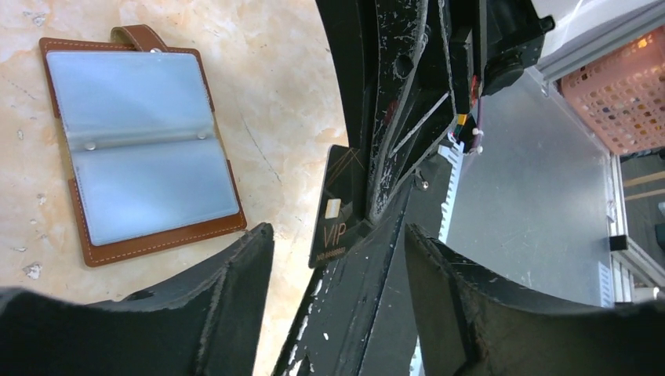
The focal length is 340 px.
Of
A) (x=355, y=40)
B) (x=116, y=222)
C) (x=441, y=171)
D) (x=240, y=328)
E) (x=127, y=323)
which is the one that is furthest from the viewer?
(x=441, y=171)

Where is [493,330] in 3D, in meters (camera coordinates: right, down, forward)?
(0.030, 0.027, 0.064)

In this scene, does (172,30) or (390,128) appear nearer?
(390,128)

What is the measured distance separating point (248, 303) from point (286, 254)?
173mm

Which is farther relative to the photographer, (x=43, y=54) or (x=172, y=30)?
(x=172, y=30)

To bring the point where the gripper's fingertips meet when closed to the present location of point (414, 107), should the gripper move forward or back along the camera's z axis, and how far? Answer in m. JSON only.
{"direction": "forward", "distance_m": 0.025}

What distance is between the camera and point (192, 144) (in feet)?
0.833

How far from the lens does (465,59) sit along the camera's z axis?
161mm

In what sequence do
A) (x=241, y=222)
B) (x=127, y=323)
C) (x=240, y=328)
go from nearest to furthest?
(x=127, y=323), (x=240, y=328), (x=241, y=222)

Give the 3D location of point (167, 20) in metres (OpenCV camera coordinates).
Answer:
(-0.144, -0.141, 0.282)

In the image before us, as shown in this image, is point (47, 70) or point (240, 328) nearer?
point (240, 328)

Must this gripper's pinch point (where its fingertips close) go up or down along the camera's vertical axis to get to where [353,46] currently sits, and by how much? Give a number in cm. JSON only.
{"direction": "up", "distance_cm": 8.3}

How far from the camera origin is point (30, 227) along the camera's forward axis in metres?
0.198

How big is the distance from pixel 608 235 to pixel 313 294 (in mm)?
624

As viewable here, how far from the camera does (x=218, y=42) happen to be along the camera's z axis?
0.995 ft

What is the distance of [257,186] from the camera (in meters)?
0.284

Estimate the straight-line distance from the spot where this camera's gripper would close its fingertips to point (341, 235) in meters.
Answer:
0.010

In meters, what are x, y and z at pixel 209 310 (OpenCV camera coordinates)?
(-0.029, 0.028, 0.077)

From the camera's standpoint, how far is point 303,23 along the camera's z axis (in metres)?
0.366

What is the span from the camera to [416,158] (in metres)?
0.187

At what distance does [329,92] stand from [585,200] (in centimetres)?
54.2

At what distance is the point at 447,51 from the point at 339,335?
231mm

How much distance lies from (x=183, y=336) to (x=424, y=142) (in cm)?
15.6

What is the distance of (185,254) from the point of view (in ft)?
0.785

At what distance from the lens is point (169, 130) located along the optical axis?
248 mm

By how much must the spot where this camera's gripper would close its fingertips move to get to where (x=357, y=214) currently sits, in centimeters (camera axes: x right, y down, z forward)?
(1.0, -0.6, 2.1)

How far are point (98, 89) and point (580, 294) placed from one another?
64.5cm
